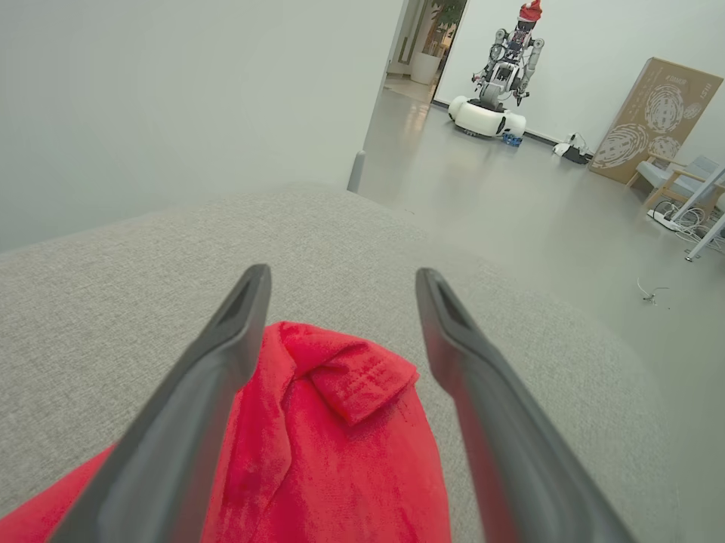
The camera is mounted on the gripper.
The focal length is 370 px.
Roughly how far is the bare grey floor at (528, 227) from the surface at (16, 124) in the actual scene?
roughly 1944 millimetres
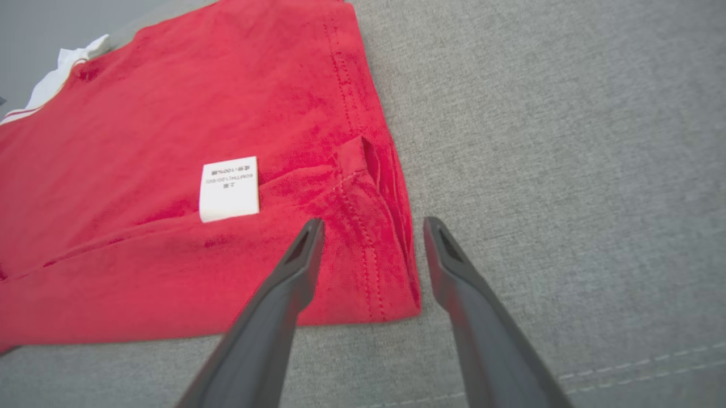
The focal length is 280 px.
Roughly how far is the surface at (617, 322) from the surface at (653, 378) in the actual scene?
roughly 20 millimetres
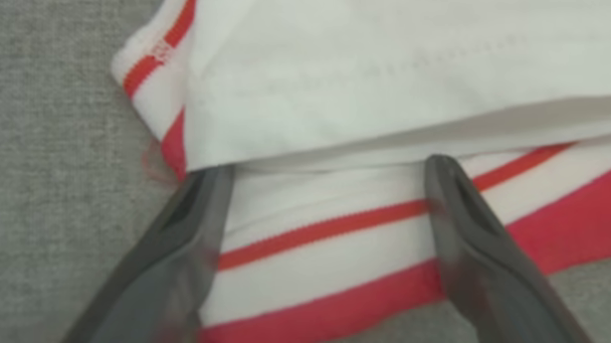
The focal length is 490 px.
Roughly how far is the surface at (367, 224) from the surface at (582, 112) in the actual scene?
roughly 51 millimetres
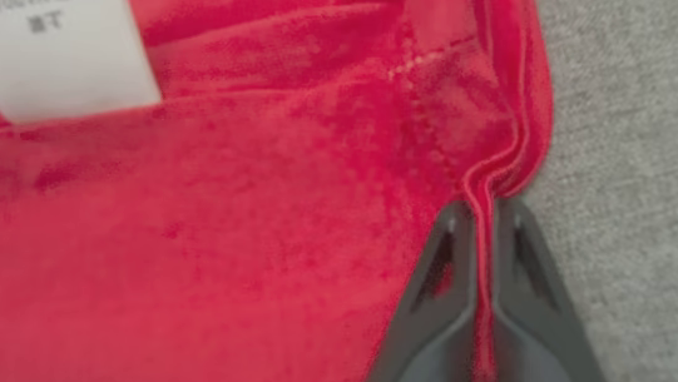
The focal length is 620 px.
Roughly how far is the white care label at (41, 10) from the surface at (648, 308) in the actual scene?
roughly 101 millimetres
